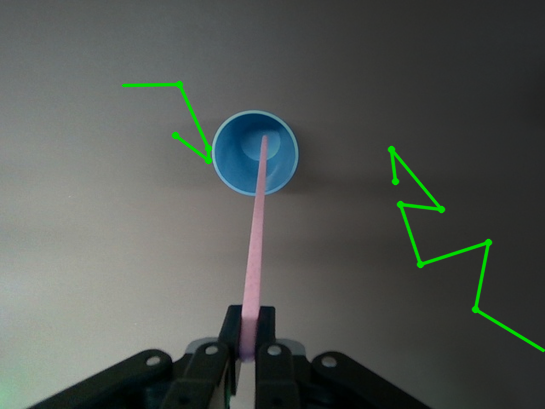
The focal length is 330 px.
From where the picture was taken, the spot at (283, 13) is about 36.0 centimeters away.
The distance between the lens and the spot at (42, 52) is 37.4 centimeters.
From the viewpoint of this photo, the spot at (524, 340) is 49.3 centimeters away.
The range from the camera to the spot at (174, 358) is 50.7 centimeters.
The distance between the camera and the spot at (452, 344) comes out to 49.5 centimeters.
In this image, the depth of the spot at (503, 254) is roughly 44.8 centimeters.
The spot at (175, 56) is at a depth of 37.4 centimeters.
